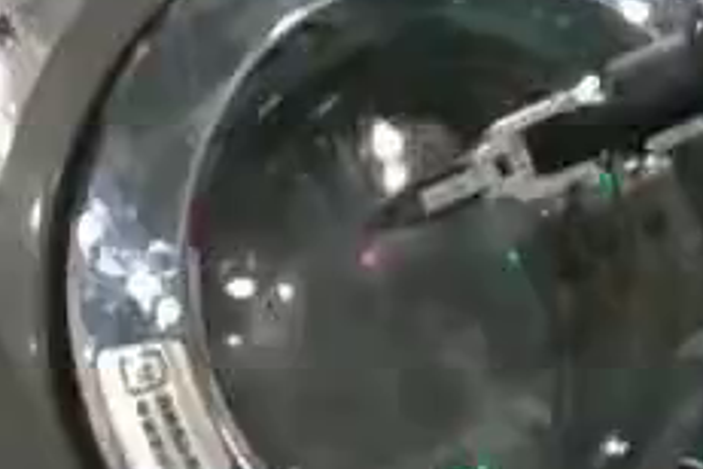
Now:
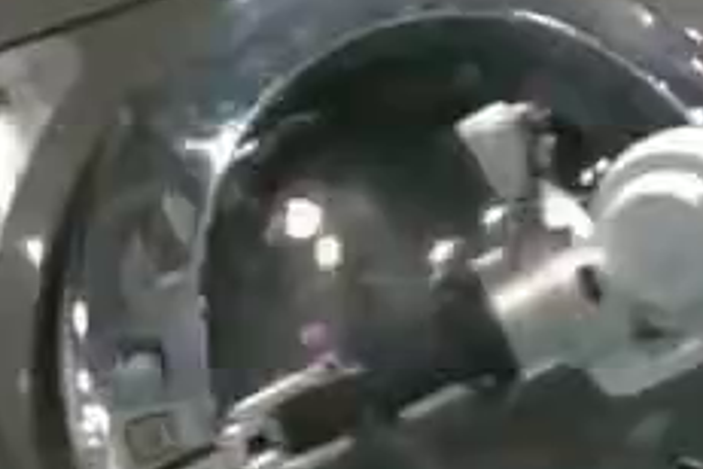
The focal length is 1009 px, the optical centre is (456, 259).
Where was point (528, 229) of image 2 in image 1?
moved
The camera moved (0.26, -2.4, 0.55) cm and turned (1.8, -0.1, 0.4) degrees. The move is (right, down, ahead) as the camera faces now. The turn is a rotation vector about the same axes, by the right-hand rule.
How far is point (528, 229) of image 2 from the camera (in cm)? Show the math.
Match in image 1: it moved, so can't triangulate
Estimated depth ~ 45.3 cm
